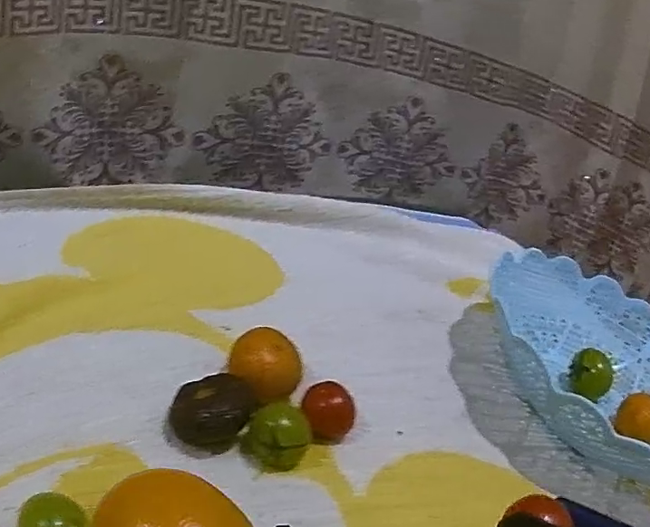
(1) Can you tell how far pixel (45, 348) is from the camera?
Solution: The camera is 10.3 inches from pixel (45, 348).
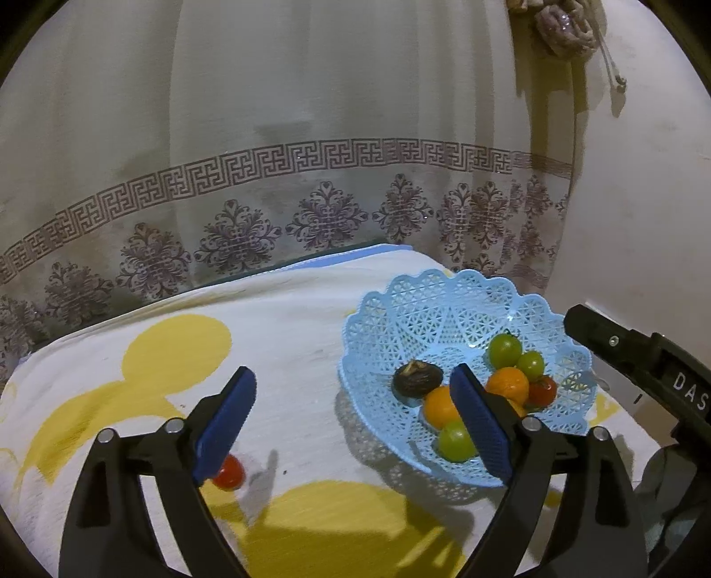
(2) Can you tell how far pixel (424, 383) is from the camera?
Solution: The camera is 7.6 inches from pixel (424, 383).
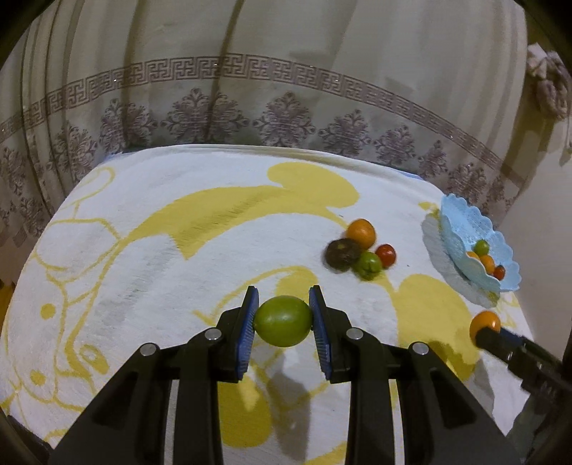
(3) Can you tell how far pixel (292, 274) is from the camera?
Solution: The camera is 8.6 inches from pixel (292, 274).
